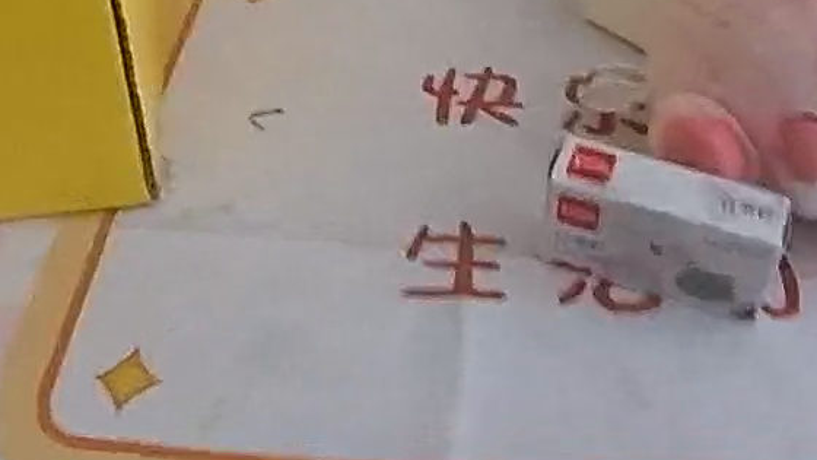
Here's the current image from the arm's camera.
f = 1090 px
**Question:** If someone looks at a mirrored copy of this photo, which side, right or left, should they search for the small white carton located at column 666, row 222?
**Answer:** left

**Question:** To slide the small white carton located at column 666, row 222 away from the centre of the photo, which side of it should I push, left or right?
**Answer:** left

